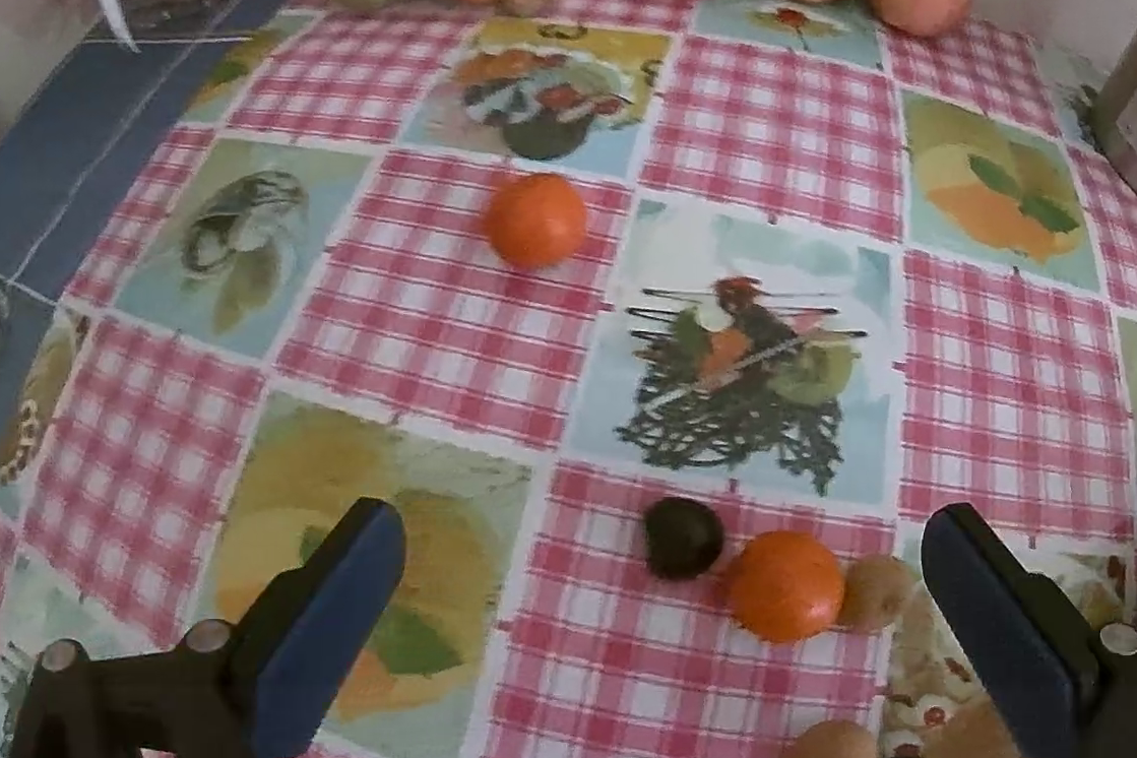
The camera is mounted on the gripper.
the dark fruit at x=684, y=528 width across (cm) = 2.3
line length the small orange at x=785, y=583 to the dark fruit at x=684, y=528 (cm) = 3.5
